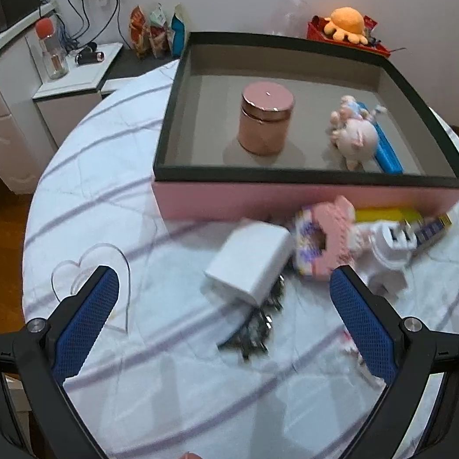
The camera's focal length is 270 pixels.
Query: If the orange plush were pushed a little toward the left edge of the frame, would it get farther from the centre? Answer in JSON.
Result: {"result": "no"}
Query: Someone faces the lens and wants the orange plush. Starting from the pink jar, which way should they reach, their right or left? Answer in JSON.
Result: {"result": "left"}
